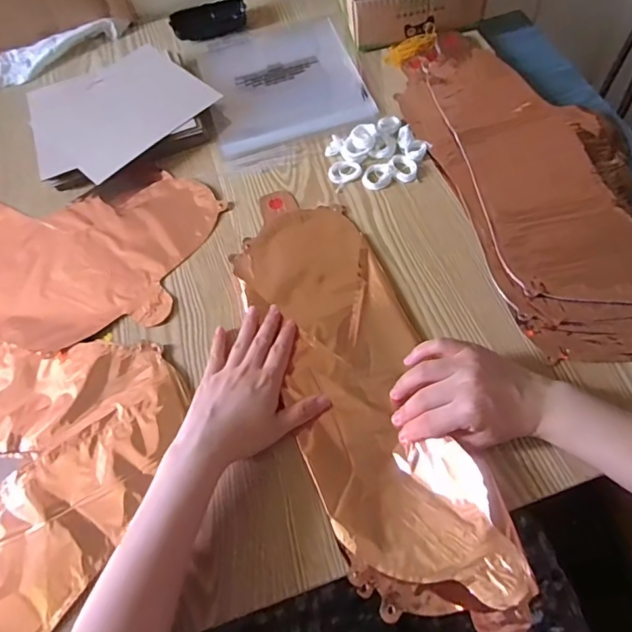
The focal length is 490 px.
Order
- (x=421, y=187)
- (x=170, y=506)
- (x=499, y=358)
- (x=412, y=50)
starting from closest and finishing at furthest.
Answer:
(x=170, y=506) < (x=499, y=358) < (x=421, y=187) < (x=412, y=50)

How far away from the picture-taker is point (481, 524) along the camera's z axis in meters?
0.37

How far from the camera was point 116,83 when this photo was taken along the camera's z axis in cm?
63.6

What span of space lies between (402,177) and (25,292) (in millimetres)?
440

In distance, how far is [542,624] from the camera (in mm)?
471

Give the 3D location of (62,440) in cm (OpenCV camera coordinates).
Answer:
(-23.0, 11.2, 46.1)

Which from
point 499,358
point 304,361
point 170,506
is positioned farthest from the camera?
point 304,361

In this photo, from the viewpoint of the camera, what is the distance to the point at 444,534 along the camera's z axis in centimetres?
37.6

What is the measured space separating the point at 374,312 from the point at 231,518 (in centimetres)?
22.3

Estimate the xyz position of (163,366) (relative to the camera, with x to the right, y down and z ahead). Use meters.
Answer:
(-0.147, 0.047, 0.483)

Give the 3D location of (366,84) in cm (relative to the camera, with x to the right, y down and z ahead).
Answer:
(6.7, -30.5, 62.0)

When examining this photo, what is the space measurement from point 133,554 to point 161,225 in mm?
349

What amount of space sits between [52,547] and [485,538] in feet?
1.14

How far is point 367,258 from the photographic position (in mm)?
506

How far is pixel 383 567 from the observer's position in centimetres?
37.7

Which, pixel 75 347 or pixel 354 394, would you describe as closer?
pixel 354 394

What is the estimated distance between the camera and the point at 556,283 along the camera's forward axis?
18.56 inches

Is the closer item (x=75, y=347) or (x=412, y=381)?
(x=412, y=381)

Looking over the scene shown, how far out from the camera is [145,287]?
0.53 m

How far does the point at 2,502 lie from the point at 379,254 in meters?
0.41

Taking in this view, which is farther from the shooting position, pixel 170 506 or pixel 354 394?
pixel 354 394

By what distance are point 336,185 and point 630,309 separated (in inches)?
12.91

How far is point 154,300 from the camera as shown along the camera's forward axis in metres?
0.52
